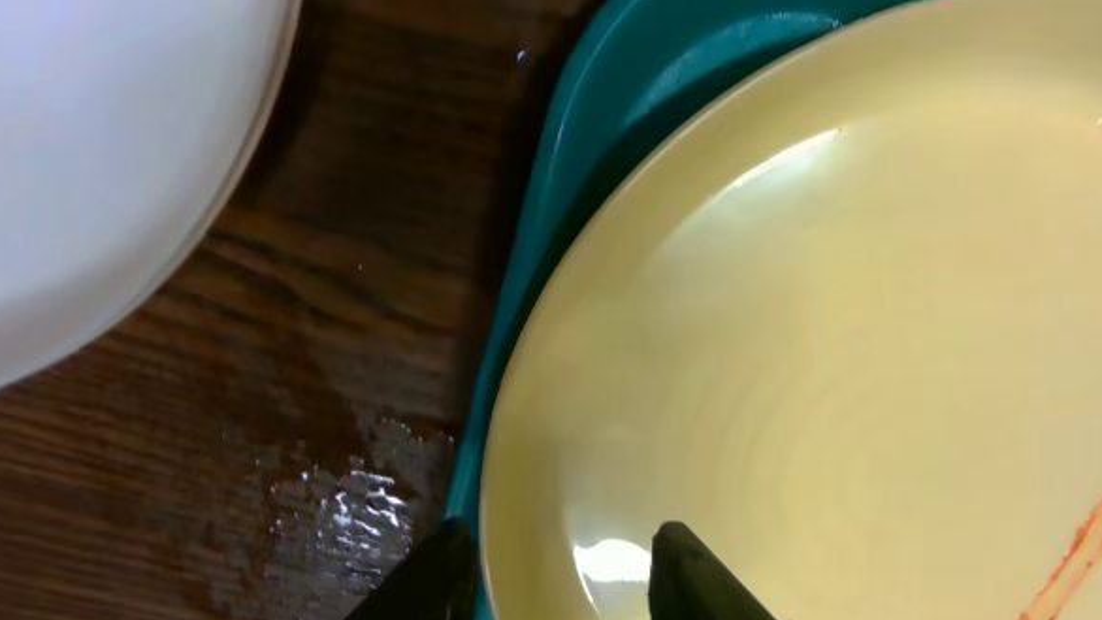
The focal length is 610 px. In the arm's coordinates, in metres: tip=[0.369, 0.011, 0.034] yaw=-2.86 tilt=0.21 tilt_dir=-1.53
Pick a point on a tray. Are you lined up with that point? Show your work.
Tray: pixel (590, 146)
Going straight down, the gripper lands at: (552, 454)
Gap right in the image: about 0.008 m
Gap up in the image: about 0.062 m
Image right, in the arm's axes = (cos(yaw), sin(yaw)) = (cos(-2.86), sin(-2.86)) = (-0.961, -0.278)
Image up, in the arm's axes = (-sin(yaw), cos(yaw)) = (0.278, -0.961)
Move = gap right * image right + gap up * image up = 0.008 * (-0.961, -0.278) + 0.062 * (0.278, -0.961) = (0.010, -0.062) m
Goal = tip + move = (0.369, 0.011) + (0.010, -0.062) = (0.379, -0.051) m
Distance to move = sqrt(0.010^2 + (-0.062)^2) = 0.063 m
Lined up (within 0.02 m)? 0.063 >= 0.02, so no
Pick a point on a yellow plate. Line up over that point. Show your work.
Yellow plate: pixel (844, 315)
Going straight down, the gripper lands at: (552, 454)
Gap right in the image: about 0.061 m
Gap up in the image: about 0.029 m
Image right, in the arm's axes = (cos(yaw), sin(yaw)) = (cos(-2.86), sin(-2.86)) = (-0.961, -0.278)
Image up, in the arm's axes = (-sin(yaw), cos(yaw)) = (0.278, -0.961)
Move = gap right * image right + gap up * image up = 0.061 * (-0.961, -0.278) + 0.029 * (0.278, -0.961) = (-0.051, -0.045) m
Goal = tip + move = (0.369, 0.011) + (-0.051, -0.045) = (0.318, -0.034) m
Distance to move = sqrt((-0.051)^2 + (-0.045)^2) = 0.068 m
Already lined up (within 0.02 m)? 0.068 >= 0.02, so no
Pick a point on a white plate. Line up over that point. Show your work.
White plate: pixel (89, 163)
Going straight down, the gripper lands at: (552, 454)
Gap right in the image: about -0.087 m
Gap up in the image: about 0.058 m
Image right, in the arm's axes = (cos(yaw), sin(yaw)) = (cos(-2.86), sin(-2.86)) = (-0.961, -0.278)
Image up, in the arm's axes = (-sin(yaw), cos(yaw)) = (0.278, -0.961)
Move = gap right * image right + gap up * image up = -0.087 * (-0.961, -0.278) + 0.058 * (0.278, -0.961) = (0.100, -0.032) m
Goal = tip + move = (0.369, 0.011) + (0.100, -0.032) = (0.469, -0.021) m
Distance to move = sqrt(0.100^2 + (-0.032)^2) = 0.105 m
Already lined up (within 0.02 m)? 0.105 >= 0.02, so no
